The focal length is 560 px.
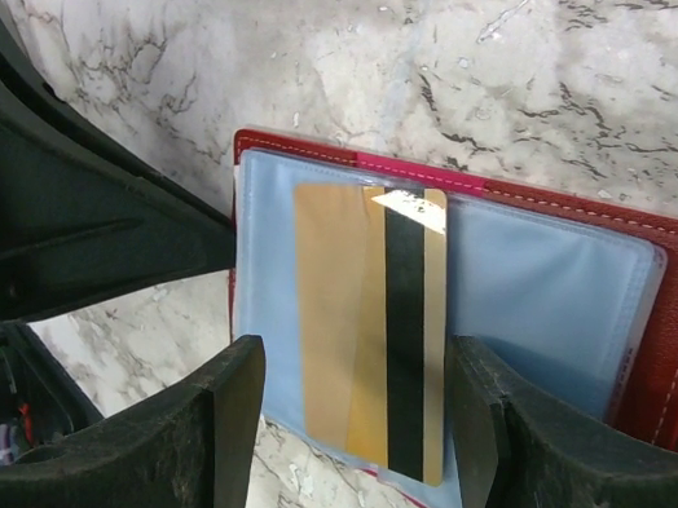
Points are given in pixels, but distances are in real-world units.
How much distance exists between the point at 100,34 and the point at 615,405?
10.37 inches

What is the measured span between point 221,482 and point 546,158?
0.101 metres

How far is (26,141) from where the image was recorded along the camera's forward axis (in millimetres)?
167

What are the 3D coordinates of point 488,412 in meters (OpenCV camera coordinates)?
(0.026, 0.028, 0.096)

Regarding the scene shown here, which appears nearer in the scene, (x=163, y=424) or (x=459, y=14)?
(x=163, y=424)

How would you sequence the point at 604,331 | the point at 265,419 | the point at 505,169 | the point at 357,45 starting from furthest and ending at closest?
the point at 265,419, the point at 357,45, the point at 505,169, the point at 604,331

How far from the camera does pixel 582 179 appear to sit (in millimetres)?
126

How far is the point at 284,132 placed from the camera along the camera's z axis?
19.4 cm

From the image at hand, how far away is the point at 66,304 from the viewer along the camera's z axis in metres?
0.190

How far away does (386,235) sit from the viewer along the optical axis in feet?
0.506

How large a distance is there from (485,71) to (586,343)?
0.070 m

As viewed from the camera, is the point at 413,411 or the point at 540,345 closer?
the point at 540,345

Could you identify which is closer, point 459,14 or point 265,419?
point 459,14

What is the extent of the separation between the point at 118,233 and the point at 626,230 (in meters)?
0.154

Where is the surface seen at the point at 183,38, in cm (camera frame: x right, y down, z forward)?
(-6.0, -8.3, 22.5)

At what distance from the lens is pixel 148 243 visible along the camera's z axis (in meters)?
0.195

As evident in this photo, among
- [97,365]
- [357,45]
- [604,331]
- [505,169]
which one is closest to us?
[604,331]

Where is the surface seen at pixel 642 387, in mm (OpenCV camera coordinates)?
(68, 30, 119)

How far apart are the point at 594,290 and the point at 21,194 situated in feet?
0.541

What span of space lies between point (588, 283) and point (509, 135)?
0.042 metres

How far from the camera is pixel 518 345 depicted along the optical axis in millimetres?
132

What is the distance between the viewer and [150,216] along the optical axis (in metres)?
0.192

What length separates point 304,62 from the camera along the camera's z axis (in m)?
0.182
